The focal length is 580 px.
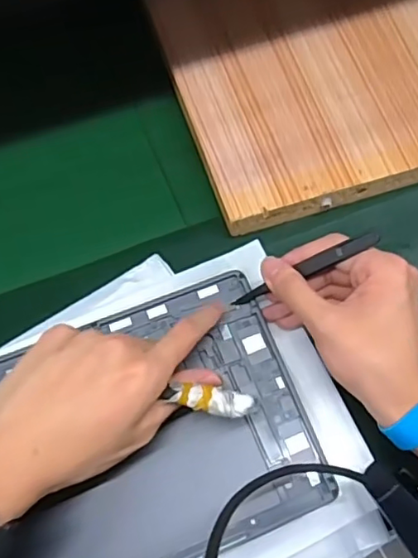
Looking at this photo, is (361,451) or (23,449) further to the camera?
(361,451)

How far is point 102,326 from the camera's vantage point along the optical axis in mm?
394

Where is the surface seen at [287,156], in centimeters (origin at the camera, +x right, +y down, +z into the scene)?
(6.3, -9.4, 45.9)

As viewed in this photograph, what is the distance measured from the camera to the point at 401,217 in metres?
0.459

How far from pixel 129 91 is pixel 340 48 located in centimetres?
38.3

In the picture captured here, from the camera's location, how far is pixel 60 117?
0.802 m

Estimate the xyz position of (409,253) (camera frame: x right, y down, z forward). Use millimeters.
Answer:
(161, -20, 448)

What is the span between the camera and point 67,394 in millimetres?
304

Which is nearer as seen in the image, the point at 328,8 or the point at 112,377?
the point at 112,377

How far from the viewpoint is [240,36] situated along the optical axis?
1.686 ft

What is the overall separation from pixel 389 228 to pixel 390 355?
16.4 cm

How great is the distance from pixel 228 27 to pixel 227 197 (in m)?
0.166

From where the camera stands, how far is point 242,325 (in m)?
0.394

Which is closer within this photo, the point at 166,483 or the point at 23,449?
the point at 23,449

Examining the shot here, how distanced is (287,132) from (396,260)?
176 mm

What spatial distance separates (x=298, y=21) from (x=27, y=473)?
42.4 centimetres

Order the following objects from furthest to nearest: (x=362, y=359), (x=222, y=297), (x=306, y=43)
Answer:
(x=306, y=43)
(x=222, y=297)
(x=362, y=359)

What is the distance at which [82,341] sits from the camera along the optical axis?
0.325 m

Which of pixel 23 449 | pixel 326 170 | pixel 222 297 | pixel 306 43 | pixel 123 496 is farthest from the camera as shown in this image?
pixel 306 43

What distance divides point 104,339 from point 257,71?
0.283 metres

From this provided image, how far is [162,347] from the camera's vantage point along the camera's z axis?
32.6cm

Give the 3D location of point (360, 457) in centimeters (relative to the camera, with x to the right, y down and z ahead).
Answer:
(9.7, 11.5, 35.2)

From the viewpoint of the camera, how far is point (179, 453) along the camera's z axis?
0.371m
